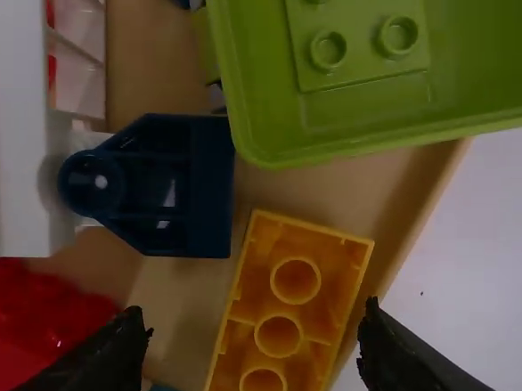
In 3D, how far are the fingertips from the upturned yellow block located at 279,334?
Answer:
0.8 cm
